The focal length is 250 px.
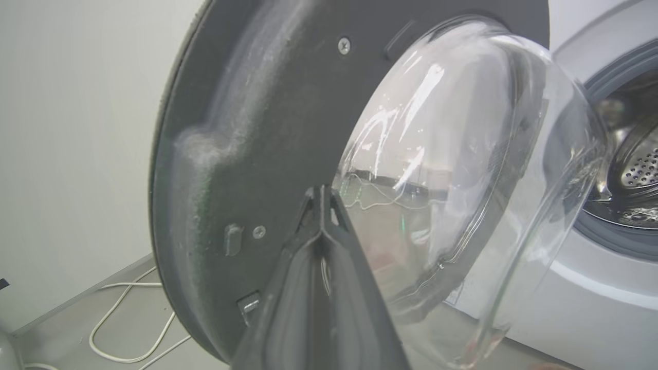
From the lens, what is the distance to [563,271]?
1.458 ft

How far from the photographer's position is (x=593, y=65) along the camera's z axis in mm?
335

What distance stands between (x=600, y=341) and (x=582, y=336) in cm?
3.0

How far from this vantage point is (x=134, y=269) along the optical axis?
0.882 meters

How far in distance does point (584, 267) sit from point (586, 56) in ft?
1.175

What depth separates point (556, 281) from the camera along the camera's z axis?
449 millimetres

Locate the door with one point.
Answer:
(257,129)

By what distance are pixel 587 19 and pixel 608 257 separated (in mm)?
384

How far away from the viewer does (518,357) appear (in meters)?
0.536

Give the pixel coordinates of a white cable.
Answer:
[102,320]

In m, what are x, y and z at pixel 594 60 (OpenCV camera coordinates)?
(0.375, -0.164, 0.332)

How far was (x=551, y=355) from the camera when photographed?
1.679 ft

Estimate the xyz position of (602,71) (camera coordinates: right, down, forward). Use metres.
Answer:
(0.386, -0.149, 0.332)

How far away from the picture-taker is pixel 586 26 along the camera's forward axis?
0.315 metres

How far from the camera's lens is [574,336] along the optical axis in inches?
18.40

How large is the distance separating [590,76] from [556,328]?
480mm
